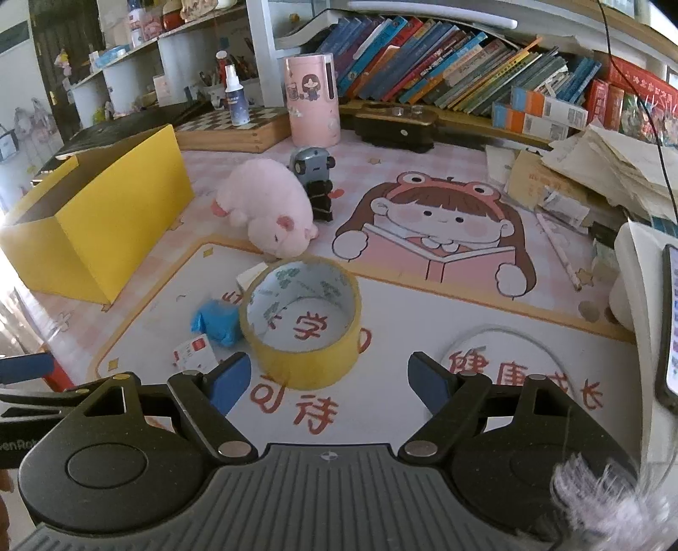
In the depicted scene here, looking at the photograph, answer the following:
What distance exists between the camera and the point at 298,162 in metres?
0.31

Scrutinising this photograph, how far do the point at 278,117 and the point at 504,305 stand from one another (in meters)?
0.49

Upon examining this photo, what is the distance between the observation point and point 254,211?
0.895ft

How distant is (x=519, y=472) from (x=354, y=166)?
0.44 meters

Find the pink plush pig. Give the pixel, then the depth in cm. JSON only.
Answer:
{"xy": [269, 210], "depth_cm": 26.8}

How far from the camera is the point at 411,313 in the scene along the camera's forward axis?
0.802ft

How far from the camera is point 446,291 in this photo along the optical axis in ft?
0.84

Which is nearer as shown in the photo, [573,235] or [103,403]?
[103,403]

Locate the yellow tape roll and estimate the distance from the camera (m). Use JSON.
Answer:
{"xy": [302, 322], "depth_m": 0.248}

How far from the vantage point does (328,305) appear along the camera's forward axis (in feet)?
0.84

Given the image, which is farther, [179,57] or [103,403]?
[179,57]

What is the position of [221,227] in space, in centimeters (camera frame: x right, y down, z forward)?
(-12.5, -6.4, 35.5)

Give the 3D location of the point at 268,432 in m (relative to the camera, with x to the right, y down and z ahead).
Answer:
(-0.038, 0.097, 0.186)

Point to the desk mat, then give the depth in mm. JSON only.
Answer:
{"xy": [424, 322], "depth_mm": 236}

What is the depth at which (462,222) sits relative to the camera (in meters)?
0.32

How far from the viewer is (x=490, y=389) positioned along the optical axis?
3.20 inches

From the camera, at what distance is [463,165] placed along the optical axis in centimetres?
42.3

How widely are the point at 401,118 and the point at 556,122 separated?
11.17 inches

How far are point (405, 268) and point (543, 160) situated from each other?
1.138 feet

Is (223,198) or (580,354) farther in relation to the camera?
(223,198)
